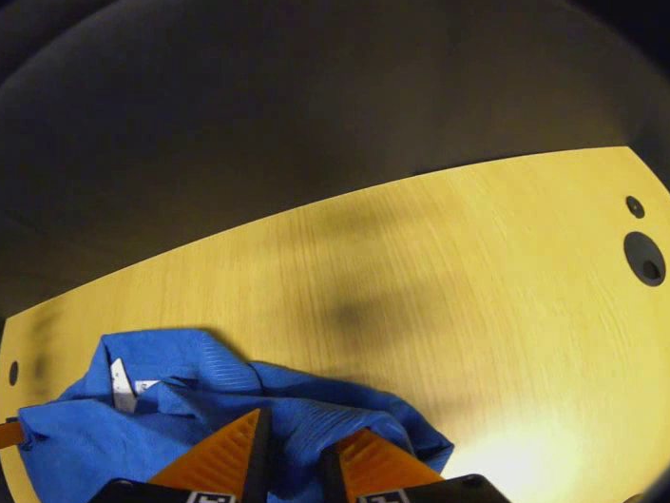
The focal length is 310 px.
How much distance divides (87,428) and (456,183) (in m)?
0.401

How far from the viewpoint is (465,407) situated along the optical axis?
0.505ft

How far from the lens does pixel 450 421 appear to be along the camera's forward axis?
0.151 m

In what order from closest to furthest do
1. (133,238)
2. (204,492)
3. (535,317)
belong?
(204,492) → (535,317) → (133,238)

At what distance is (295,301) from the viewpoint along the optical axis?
0.223m

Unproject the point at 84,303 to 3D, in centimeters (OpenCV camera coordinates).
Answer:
(-31.1, 6.6, 28.0)

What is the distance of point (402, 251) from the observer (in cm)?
22.7

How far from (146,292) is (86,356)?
124mm

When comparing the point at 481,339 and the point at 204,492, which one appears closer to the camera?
the point at 204,492

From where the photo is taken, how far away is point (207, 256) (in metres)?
0.268

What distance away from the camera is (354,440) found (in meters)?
0.097

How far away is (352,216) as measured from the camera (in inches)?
10.02

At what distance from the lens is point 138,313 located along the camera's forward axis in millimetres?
252

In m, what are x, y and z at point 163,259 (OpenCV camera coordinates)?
(-0.177, 0.005, 0.282)

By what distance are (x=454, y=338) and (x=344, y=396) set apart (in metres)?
0.082

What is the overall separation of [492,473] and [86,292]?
0.469 meters

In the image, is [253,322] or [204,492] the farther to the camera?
[253,322]

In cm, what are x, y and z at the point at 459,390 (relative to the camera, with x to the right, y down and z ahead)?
(8.2, 9.3, 16.1)

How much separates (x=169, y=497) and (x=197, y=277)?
0.237 m

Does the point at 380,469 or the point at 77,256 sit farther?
the point at 77,256

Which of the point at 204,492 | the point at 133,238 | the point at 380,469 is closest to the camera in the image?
the point at 204,492

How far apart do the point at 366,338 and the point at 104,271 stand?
0.297 meters

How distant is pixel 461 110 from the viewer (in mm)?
174
